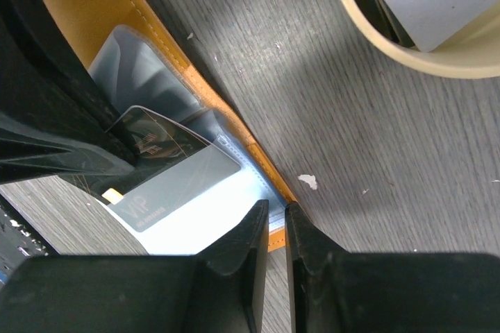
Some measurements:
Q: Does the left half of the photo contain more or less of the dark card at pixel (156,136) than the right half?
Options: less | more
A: more
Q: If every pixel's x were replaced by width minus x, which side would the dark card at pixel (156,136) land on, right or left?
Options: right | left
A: right
